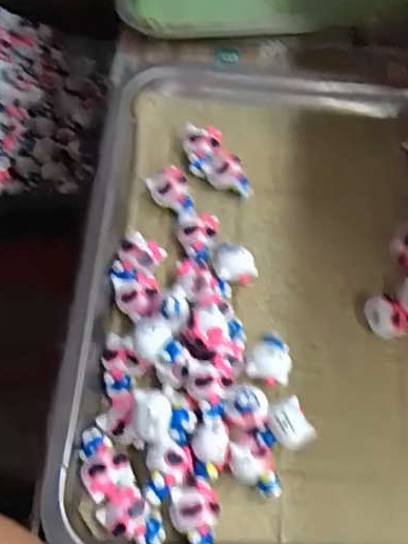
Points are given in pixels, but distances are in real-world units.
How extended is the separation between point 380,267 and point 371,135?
110 mm

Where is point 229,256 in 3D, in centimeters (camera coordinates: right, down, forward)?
(1.6, -1.0, 41.0)

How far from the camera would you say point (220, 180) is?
17.50 inches

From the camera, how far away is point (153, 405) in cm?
34.5

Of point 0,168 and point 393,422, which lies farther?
point 0,168

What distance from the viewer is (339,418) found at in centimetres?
38.5

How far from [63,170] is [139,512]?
16.47 inches

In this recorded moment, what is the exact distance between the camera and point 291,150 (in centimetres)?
48.5

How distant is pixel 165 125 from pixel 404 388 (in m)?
0.242

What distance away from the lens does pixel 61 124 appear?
0.691 m

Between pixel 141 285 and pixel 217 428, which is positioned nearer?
pixel 217 428

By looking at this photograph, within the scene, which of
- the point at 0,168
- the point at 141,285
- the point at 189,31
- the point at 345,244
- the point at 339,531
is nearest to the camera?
the point at 339,531

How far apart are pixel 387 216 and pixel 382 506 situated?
19.1 cm

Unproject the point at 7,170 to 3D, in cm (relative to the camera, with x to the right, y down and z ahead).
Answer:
(-19.3, -9.9, 66.1)

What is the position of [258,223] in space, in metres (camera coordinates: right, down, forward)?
(0.038, -0.033, 0.450)

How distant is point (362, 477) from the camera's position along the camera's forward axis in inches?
14.56

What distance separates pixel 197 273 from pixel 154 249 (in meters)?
0.031

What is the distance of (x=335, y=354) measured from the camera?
0.401 metres

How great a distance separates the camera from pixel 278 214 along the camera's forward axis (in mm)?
453

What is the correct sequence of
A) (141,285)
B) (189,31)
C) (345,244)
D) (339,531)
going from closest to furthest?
(339,531) < (141,285) < (345,244) < (189,31)

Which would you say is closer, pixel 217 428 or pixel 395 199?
pixel 217 428

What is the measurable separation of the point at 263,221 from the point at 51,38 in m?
0.465

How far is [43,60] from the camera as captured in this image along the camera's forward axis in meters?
0.746
